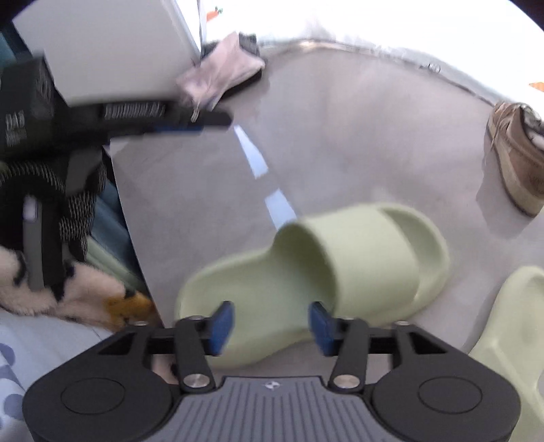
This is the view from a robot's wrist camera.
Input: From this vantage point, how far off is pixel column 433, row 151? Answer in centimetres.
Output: 24.8 centimetres
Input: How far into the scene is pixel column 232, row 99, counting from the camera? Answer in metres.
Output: 0.418 metres
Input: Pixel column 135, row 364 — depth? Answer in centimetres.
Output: 5.9 centimetres
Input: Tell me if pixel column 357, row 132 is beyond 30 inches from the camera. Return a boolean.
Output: false
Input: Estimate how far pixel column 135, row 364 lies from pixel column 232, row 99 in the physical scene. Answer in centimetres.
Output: 47.6 centimetres
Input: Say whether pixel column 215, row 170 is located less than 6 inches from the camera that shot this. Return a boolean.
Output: false
